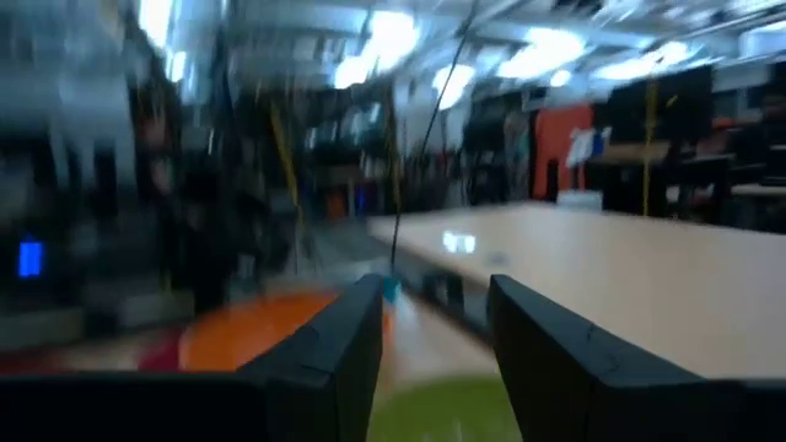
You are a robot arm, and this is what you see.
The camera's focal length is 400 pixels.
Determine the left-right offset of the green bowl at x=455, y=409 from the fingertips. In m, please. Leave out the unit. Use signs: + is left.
-0.041

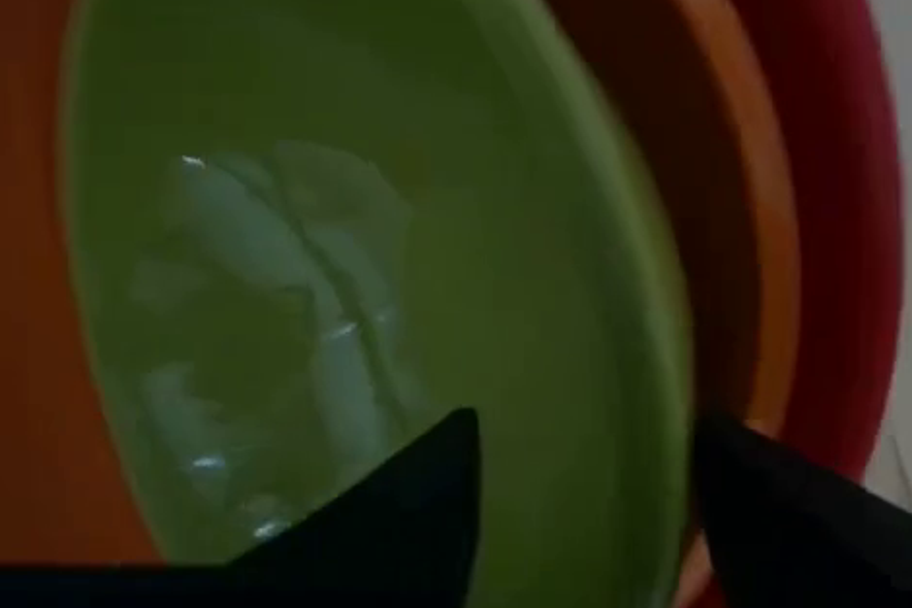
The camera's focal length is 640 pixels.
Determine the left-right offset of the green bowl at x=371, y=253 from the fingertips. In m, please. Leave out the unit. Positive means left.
0.045

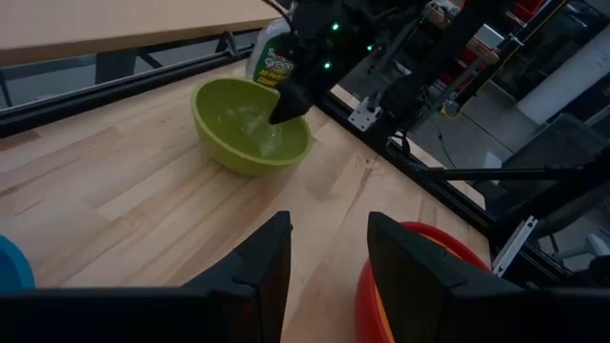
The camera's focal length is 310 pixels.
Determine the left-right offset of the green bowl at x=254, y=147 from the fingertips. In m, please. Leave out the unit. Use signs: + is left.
0.101

